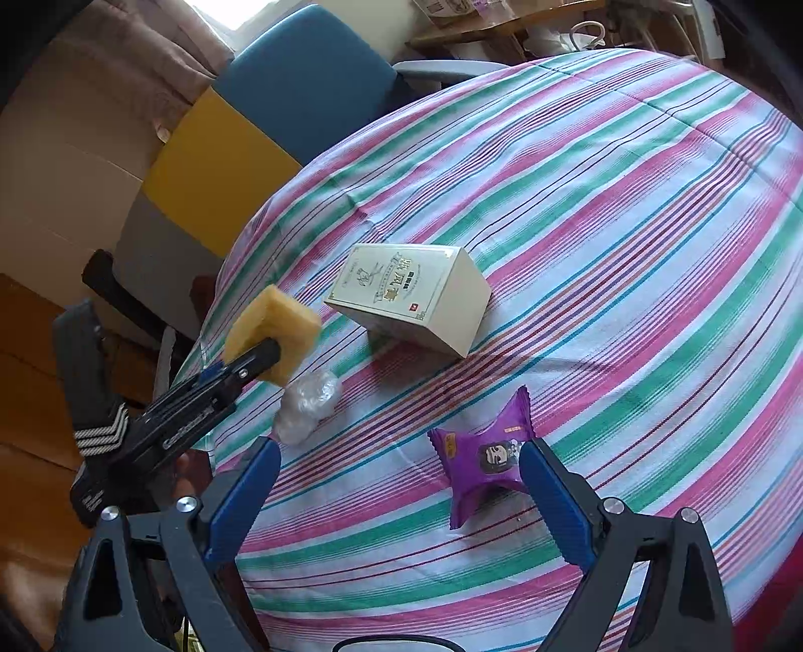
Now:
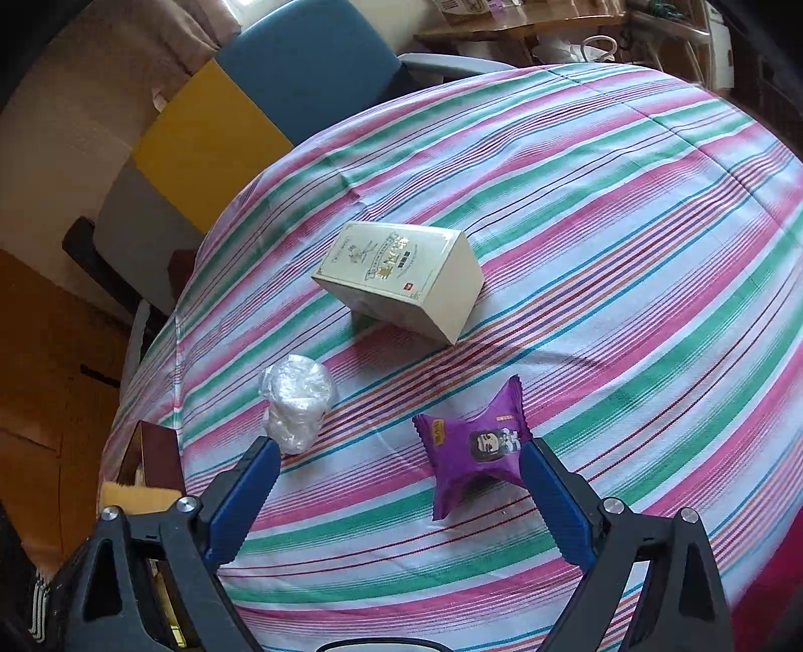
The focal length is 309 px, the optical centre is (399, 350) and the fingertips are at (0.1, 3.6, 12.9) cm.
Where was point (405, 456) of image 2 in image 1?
[424, 468]
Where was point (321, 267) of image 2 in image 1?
[333, 291]
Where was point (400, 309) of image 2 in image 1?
[409, 329]
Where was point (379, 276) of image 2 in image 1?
[386, 298]
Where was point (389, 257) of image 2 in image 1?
[395, 278]
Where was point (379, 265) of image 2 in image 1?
[385, 287]
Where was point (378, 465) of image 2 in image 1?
[399, 478]
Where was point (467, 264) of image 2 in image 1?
[470, 279]
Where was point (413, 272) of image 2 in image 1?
[418, 292]
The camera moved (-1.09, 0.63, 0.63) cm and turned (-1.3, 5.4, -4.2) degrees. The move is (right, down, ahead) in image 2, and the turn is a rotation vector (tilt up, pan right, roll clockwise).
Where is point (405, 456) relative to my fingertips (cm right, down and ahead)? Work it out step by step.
Match in image 1: (424, 468)
Lens distortion: small
Without the rotation = (424, 468) rotated by (1.3, -5.4, 4.2) degrees = (386, 460)
Shift in x = 386 - 405 = -19 px
Pixels from centre = 386 - 399 = -13 px
Depth = (focal length · move right - pixels from centre · move ahead) / shift = (309 · (-1.09) - (-13) · 0.63) / (-19) = (-336.81 - (-8.19)) / (-19) = -328.62 / (-19) = 17.3 cm
Right of the camera ≈ 0.4 cm
Down from the camera ≈ 6.2 cm
Offset = (right, down, depth) - fingertips = (0.4, 6.2, 17.3) - (0.1, 3.6, 12.9) = (0.3, 2.6, 4.4) cm
Between the fingers? no
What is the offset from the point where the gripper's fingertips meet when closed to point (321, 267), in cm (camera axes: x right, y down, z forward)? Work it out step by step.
Match in image 1: (333, 291)
Lens distortion: too large to triangulate
Depth by eye ≈ 20.2 cm
Right of the camera ≈ -5.3 cm
Down from the camera ≈ -5.7 cm
Offset = (right, down, depth) - fingertips = (-5.3, -5.7, 20.2) - (0.1, 3.6, 12.9) = (-5.4, -9.3, 7.3) cm
Between the fingers? no
